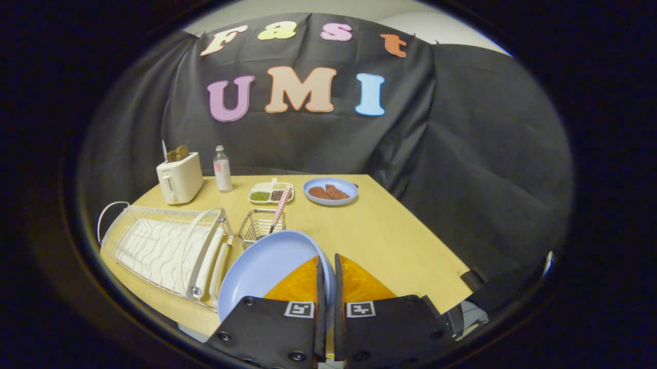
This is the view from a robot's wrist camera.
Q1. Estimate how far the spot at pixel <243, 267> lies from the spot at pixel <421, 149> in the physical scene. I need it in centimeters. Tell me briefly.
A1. Somewhere around 108.2 cm.

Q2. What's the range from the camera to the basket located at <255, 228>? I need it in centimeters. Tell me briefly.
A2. It's roughly 41.1 cm from the lens.

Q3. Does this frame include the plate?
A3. yes

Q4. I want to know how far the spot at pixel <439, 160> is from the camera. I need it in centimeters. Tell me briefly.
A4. Roughly 79.5 cm from the viewpoint.

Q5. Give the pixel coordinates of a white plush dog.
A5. This photo doesn't show any white plush dog.

